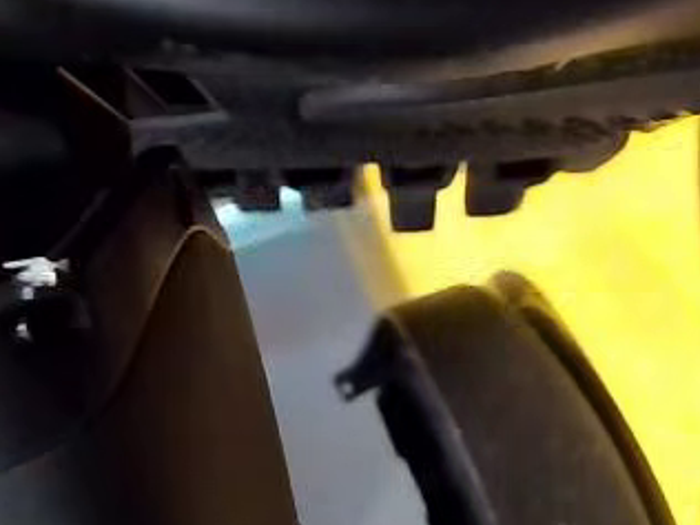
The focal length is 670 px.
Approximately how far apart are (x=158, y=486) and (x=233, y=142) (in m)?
0.038

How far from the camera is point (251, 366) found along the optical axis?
8.3 cm

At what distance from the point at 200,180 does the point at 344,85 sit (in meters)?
0.032

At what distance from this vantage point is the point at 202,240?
0.077m

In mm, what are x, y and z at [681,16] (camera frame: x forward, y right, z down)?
(57, 27, -20)

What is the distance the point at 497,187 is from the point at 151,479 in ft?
0.187

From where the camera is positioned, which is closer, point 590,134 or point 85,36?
point 85,36

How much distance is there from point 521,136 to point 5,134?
5.4 cm

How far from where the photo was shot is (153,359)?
62 millimetres

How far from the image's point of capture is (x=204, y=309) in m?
0.073

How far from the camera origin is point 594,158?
8.4 centimetres

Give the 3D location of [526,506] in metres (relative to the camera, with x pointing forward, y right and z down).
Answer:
(0.154, 0.039, 0.055)

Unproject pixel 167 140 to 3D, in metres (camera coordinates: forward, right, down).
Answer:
(0.076, -0.021, -0.014)

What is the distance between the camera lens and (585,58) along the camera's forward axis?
0.065 meters

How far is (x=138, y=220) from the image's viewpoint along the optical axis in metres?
0.064

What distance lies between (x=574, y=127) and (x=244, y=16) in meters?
0.039

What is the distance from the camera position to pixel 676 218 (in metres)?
0.135

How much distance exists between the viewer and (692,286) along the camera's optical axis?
0.137 metres

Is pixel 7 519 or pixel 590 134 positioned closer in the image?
pixel 7 519

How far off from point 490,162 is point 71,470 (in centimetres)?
5.8
